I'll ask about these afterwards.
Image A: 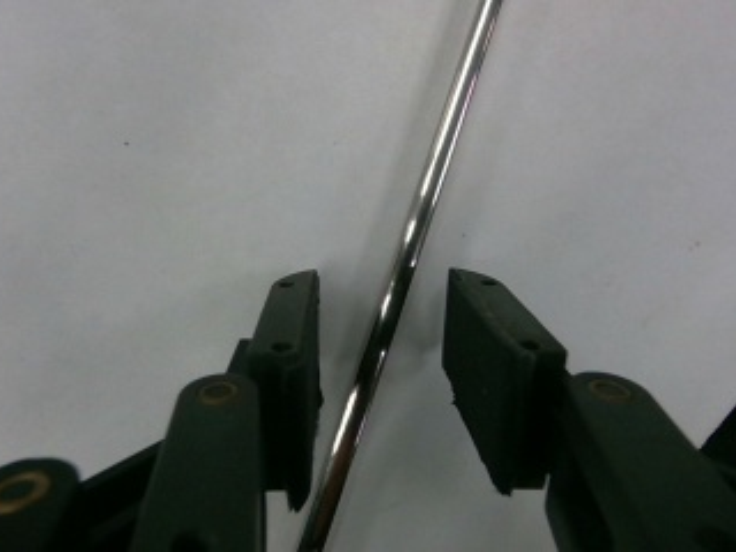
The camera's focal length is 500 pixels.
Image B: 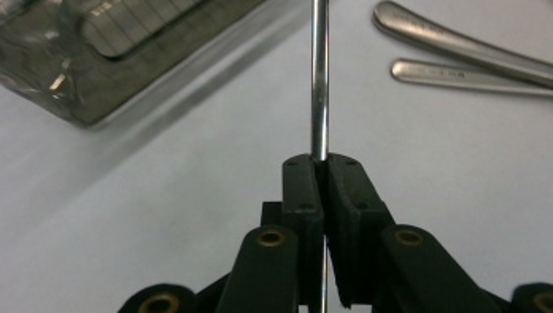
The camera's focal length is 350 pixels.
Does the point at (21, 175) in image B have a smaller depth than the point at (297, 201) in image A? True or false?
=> false
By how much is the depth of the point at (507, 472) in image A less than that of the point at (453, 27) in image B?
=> 115 millimeters
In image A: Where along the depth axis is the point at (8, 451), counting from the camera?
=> approximately 110 millimeters
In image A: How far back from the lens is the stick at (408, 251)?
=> approximately 115 millimeters
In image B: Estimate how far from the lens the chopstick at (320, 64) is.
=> approximately 93 millimeters
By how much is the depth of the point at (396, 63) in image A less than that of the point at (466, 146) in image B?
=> 64 millimeters
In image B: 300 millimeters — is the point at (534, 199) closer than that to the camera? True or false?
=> true
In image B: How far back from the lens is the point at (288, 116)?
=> approximately 180 millimeters
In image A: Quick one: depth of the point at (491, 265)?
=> approximately 118 millimeters
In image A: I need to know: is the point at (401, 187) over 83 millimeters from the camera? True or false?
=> true
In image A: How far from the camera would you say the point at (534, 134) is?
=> approximately 115 millimeters
